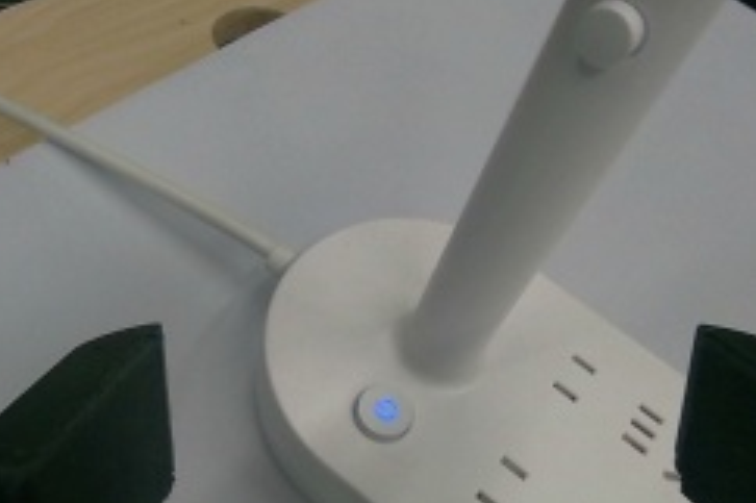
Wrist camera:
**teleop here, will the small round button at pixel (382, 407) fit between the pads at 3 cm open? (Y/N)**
Y.

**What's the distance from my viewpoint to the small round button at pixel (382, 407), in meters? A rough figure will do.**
0.18 m.

